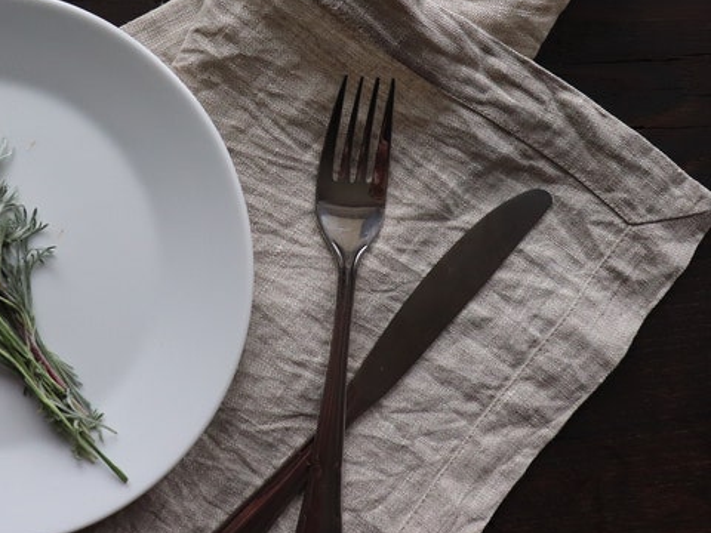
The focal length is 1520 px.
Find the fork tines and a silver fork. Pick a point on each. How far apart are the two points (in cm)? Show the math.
Fork tines: at (366, 138), depth ≈ 58.9 cm
Silver fork: at (345, 242), depth ≈ 58.8 cm
Offset across the image ≈ 4.1 cm
Depth offset = 58.9 - 58.8 = 0.1 cm
Straight-line distance = √(offset across the image² + depth offset²) = √(4.1² + 0.1²) = 4.1 cm
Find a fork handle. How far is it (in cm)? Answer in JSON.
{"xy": [329, 438], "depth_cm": 57.7}
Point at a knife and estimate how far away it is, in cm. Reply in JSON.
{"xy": [393, 356], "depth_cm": 58.8}
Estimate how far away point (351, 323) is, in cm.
59.2
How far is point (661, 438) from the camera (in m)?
0.610
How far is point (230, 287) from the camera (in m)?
0.569
